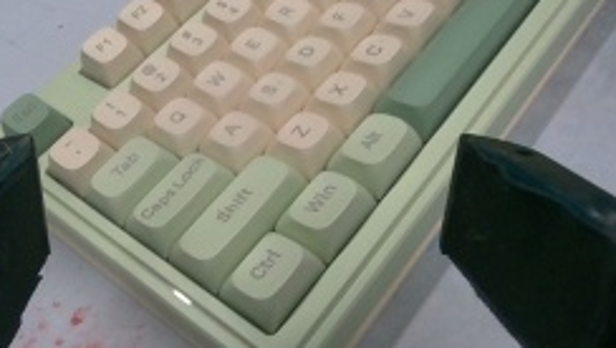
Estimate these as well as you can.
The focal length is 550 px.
nearest to cam (pixel (602, 97)|pixel (135, 208)) - pixel (135, 208)
nearest to cam (pixel (316, 46)|pixel (579, 218)) - pixel (579, 218)
line length pixel (112, 112) to pixel (316, 46) - 7 cm
camera depth of pixel (574, 3) - 19 cm
range to pixel (112, 112) - 17 cm
pixel (559, 132) camera depth - 18 cm
dist pixel (574, 3) to pixel (135, 208) - 15 cm
3D distance between pixel (602, 97) and pixel (559, 132) - 2 cm
